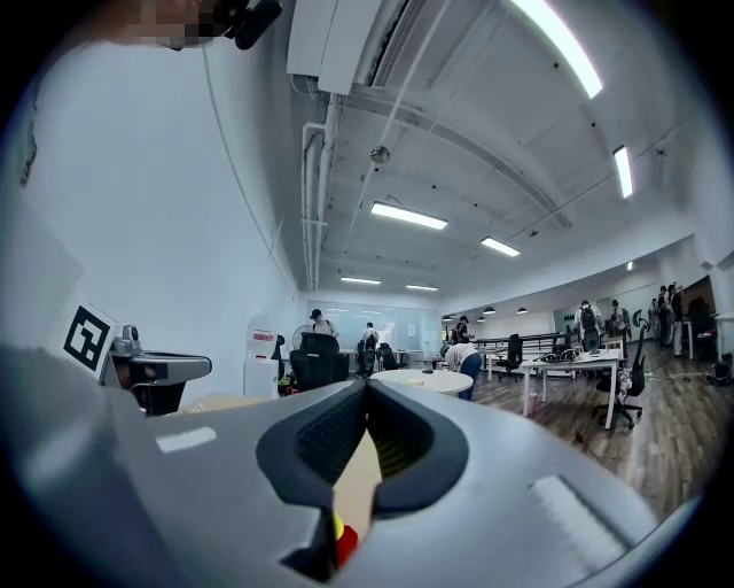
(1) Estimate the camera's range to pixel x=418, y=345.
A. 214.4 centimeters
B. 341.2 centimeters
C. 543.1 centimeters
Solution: C
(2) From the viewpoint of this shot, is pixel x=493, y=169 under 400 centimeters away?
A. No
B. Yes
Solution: B
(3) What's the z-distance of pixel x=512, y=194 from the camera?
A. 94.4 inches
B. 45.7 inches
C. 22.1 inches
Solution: A
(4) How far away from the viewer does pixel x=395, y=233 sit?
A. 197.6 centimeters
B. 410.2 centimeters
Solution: B
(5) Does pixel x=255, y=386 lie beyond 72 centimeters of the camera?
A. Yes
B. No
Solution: A
